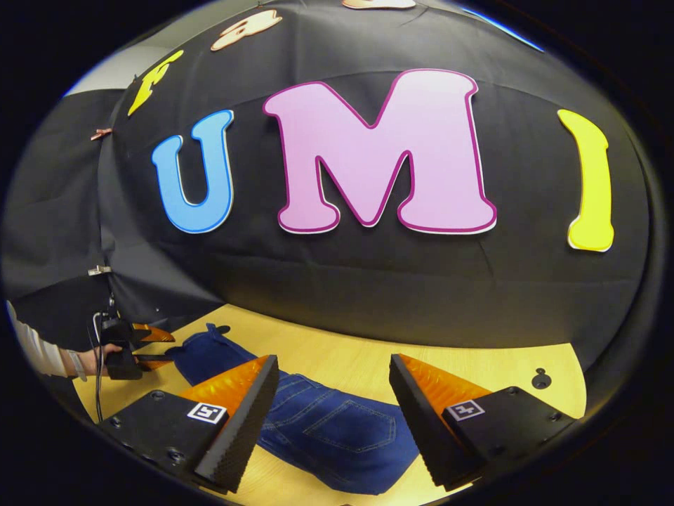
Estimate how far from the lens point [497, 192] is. About 26.2 centimeters
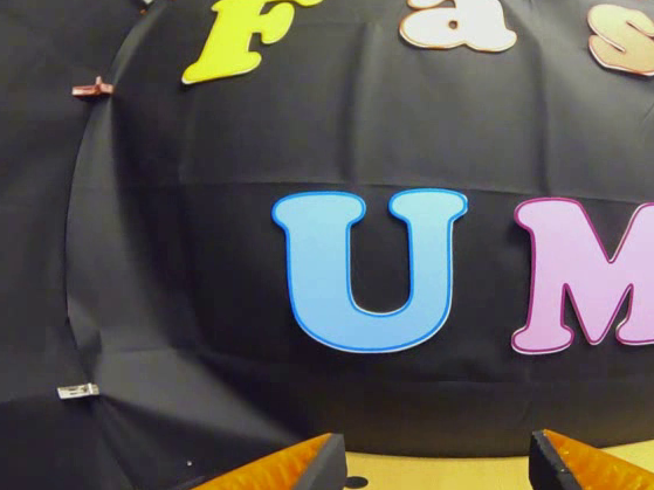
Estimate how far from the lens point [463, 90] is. About 57.0 centimeters
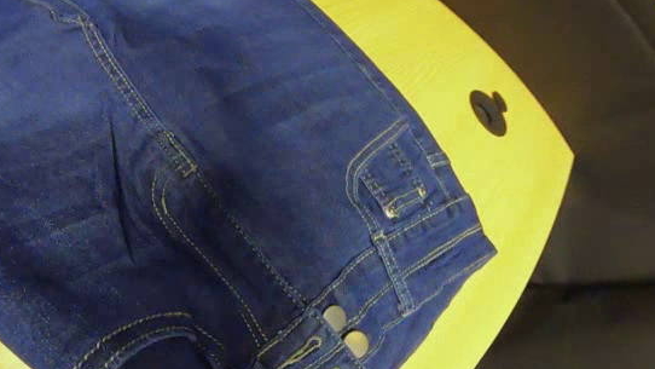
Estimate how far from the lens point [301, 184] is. About 22.6 centimeters
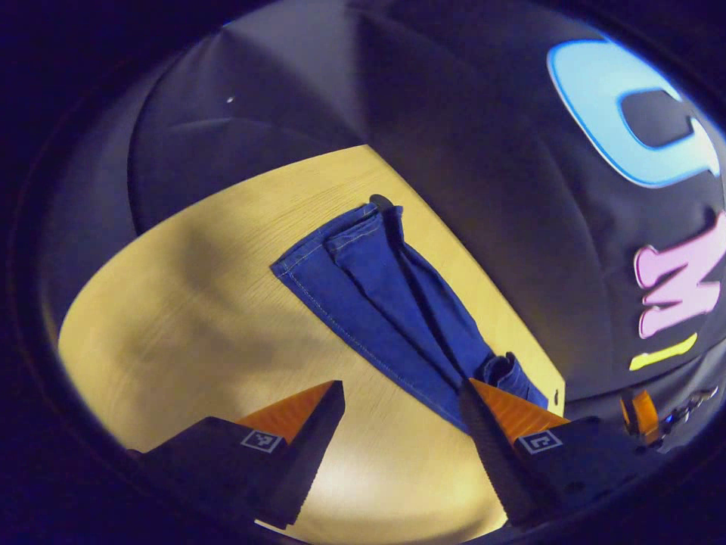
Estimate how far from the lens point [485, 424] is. About 8.0 centimeters
